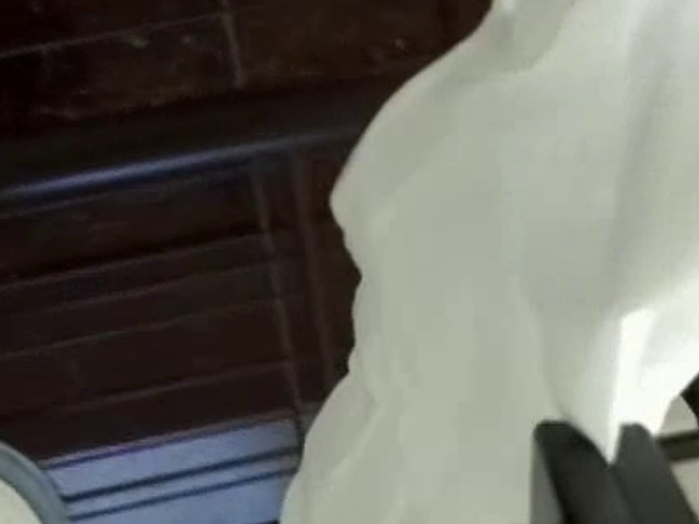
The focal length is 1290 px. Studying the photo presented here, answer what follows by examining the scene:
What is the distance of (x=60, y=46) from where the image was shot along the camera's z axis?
602mm

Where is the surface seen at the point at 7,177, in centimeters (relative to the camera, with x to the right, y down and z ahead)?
(-7.8, -1.9, 29.8)

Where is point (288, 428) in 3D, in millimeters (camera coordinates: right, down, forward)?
(-35, 96, 729)

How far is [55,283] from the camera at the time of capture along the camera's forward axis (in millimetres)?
659

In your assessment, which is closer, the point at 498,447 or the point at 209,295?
the point at 498,447

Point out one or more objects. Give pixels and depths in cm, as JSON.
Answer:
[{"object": "napkin", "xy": [626, 118], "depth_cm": 16.0}]

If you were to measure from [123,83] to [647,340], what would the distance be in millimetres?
492

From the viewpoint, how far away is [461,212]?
0.17 m

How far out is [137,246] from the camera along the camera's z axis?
2.151 ft

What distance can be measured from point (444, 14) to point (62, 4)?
0.588 ft

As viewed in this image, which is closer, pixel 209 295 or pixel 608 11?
pixel 608 11

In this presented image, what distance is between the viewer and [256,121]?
289mm

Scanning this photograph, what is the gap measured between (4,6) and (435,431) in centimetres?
46.7

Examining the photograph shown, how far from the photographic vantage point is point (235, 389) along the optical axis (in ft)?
2.32

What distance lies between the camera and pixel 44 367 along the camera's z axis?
2.233ft

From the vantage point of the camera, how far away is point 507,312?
167 mm

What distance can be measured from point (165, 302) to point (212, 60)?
0.432ft
